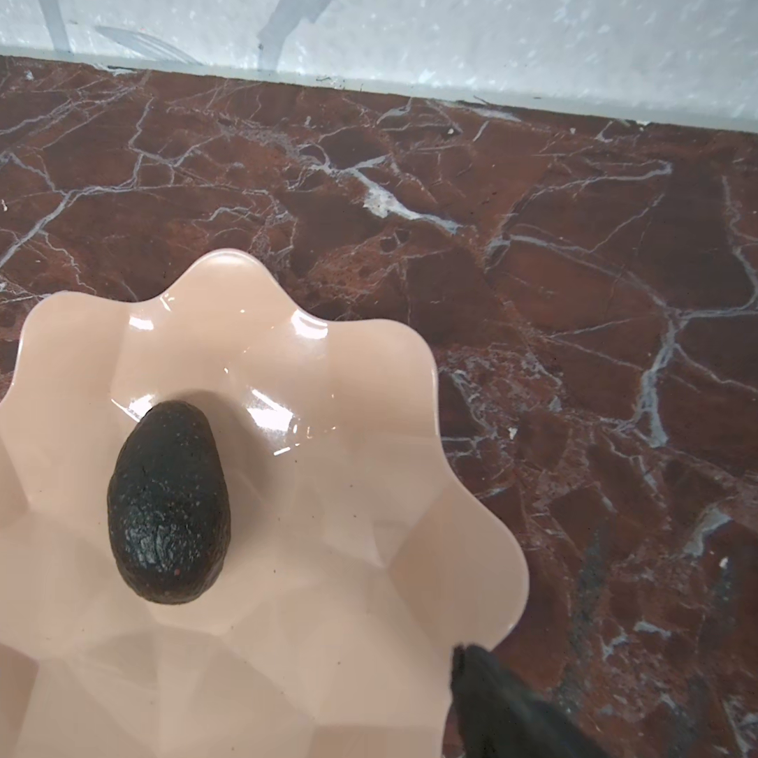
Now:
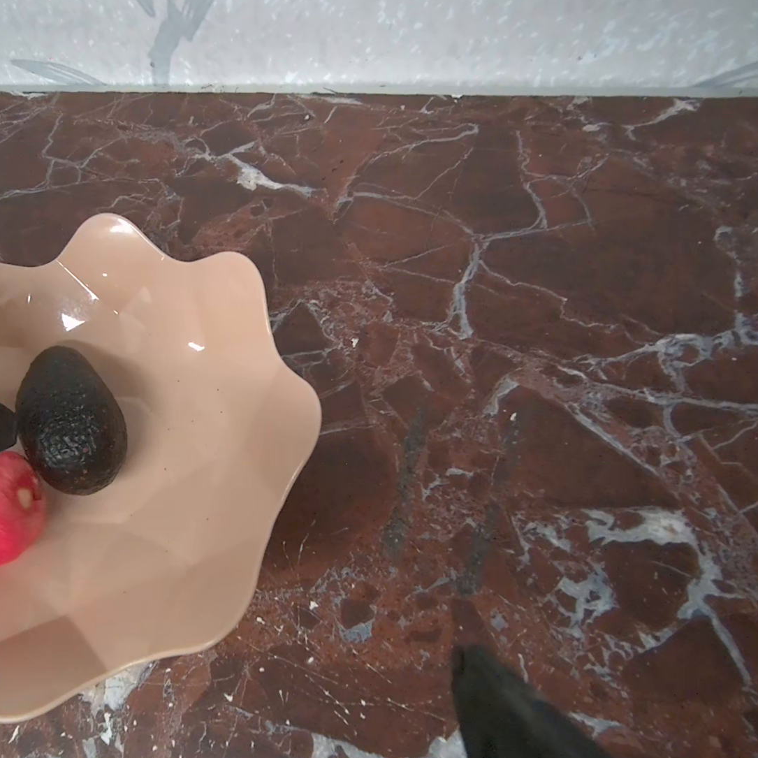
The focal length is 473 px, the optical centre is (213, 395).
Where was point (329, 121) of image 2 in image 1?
[479, 139]
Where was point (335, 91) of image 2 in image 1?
[486, 102]
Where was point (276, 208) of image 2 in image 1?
[412, 244]
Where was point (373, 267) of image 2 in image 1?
[536, 337]
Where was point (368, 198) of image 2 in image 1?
[529, 244]
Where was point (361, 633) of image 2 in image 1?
out of view
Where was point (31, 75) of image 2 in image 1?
[116, 45]
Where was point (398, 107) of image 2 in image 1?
[566, 130]
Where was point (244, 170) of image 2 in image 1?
[372, 190]
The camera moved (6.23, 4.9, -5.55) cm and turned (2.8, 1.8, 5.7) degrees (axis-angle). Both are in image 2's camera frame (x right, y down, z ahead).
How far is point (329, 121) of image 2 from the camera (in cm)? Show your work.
Same point in image 1: (479, 139)
Lens distortion: small, but non-square pixels can throw off triangulation
Depth by eye ≈ 40.6 cm
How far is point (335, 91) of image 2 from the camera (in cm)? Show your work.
Same point in image 1: (486, 102)
Lens distortion: small, but non-square pixels can throw off triangulation
Depth by eye ≈ 42.1 cm
